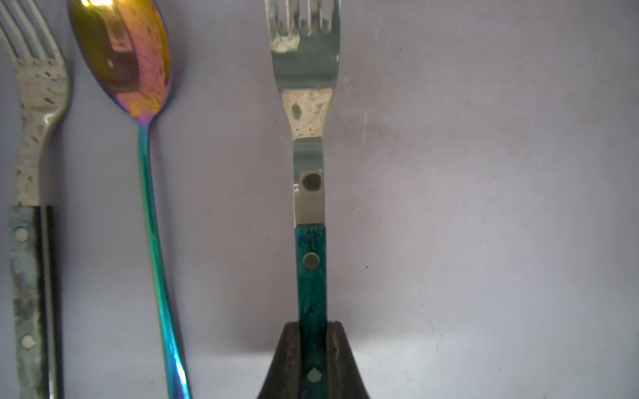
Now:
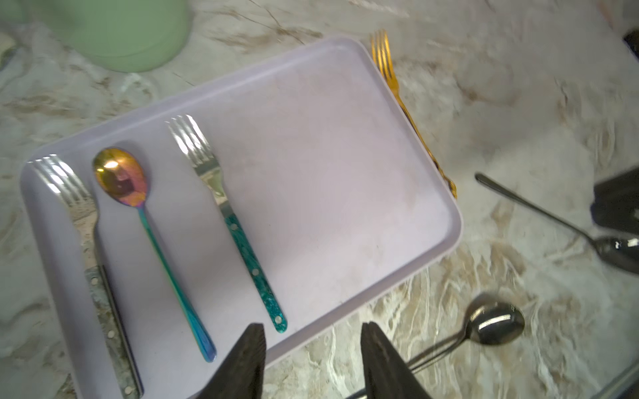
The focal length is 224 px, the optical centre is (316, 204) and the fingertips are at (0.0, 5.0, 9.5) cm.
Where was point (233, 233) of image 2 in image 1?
[303, 271]
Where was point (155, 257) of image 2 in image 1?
[144, 231]
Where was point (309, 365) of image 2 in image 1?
out of view
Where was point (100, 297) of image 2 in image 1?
[25, 269]
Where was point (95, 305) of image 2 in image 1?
[13, 279]
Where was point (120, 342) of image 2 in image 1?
[40, 360]
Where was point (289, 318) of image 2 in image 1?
out of view
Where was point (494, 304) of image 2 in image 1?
out of view
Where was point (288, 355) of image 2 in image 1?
out of view
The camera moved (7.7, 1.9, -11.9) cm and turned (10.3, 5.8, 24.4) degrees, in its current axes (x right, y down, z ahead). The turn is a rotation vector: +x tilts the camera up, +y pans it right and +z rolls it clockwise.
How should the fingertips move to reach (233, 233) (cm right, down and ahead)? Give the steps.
Match in image 1: (303, 271)
Lens distortion: small
Without the rotation = (303, 271) rotated by (-10.3, -5.8, -24.4) degrees = (319, 321)
Parallax in y = 321 - 233 = 88 px
Pixels from centre = 321 - 204 = 117 px
Depth = (focal length * move down - pixels from centre * move ahead) / parallax = (224 * 1.9 - 117 * (-11.9)) / 88 = (425.6 - (-1392.3)) / 88 = 1817.9 / 88 = 20.7 cm
Right of the camera ≈ -7.6 cm
Down from the camera ≈ 2.5 cm
From the fingertips = (right, down, depth) - fingertips = (-7.6, 2.5, 20.7) - (0.0, 5.0, 9.5) = (-7.6, -2.5, 11.2) cm
Would closing now pinch that exact spot? no
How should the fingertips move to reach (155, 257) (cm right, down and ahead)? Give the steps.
Match in image 1: (144, 231)
Lens distortion: small
Without the rotation = (144, 231) rotated by (-10.3, -5.8, -24.4) degrees = (132, 363)
Parallax in y = 363 - 257 = 106 px
Pixels from centre = 363 - 204 = 159 px
Depth = (focal length * move down - pixels from centre * move ahead) / parallax = (224 * 1.9 - 159 * (-11.9)) / 106 = (425.6 - (-1892.1)) / 106 = 2317.7 / 106 = 21.9 cm
Right of the camera ≈ -15.7 cm
Down from the camera ≈ 4.9 cm
From the fingertips = (right, down, depth) - fingertips = (-15.7, 4.9, 21.9) - (0.0, 5.0, 9.5) = (-15.7, -0.1, 12.4) cm
Would closing now pinch that exact spot? no
